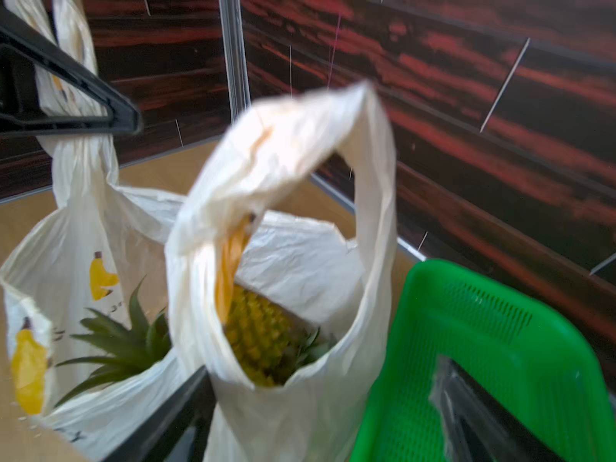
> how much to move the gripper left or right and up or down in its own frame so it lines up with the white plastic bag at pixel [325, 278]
0.002 m to the right, 0.049 m down
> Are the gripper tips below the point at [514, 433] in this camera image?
no
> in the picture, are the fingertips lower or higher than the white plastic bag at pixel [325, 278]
lower
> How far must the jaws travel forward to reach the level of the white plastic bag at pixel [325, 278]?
0.122 m
